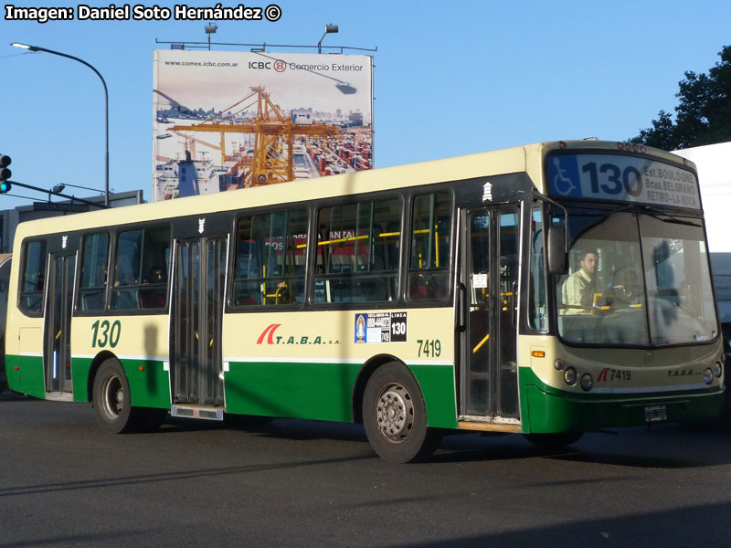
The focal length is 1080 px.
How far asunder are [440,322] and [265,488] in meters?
2.32

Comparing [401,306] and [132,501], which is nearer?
[132,501]

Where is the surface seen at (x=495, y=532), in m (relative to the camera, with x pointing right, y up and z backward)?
(0.88, -1.76, -7.34)

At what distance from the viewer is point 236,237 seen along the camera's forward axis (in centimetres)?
1310

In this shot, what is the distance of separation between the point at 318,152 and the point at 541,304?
111 ft

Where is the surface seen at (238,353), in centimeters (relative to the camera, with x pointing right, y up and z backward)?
(-151, -95, -1283)

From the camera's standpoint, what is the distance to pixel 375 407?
1107cm

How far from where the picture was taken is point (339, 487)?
951 cm

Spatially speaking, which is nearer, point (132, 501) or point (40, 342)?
point (132, 501)

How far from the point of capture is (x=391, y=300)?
35.9 feet

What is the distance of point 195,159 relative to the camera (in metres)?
41.2

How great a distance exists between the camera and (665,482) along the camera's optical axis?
9406 millimetres

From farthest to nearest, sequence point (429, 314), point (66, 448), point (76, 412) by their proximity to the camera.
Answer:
point (76, 412), point (66, 448), point (429, 314)

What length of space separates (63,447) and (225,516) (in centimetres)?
548

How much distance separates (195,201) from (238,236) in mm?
1214

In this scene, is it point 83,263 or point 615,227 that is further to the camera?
point 83,263

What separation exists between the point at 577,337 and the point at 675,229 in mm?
1848

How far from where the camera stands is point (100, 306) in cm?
1520

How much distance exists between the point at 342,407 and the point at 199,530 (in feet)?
12.8

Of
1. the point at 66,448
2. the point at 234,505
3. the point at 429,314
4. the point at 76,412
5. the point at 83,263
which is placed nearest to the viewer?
the point at 234,505

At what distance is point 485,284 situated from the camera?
10.2m

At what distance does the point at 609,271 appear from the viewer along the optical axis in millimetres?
9875

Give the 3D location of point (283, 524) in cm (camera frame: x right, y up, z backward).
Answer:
(-59, -180, -775)
